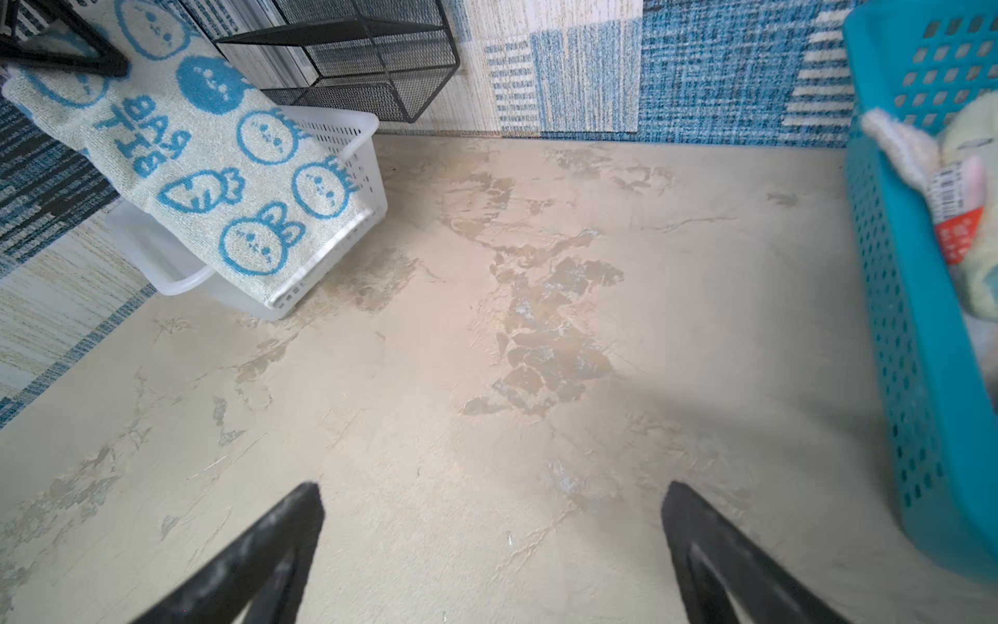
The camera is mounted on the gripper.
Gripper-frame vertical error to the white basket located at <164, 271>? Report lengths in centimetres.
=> down by 3
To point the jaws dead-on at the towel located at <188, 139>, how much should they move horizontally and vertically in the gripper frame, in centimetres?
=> left by 26 and up by 7
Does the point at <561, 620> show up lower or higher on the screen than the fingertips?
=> lower
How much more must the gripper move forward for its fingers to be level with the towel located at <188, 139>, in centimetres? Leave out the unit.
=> 27
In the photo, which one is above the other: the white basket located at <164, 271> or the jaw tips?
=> the white basket located at <164, 271>
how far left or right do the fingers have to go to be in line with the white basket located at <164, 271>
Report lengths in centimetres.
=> left by 31
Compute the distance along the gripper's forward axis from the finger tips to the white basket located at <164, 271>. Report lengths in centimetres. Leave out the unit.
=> 25
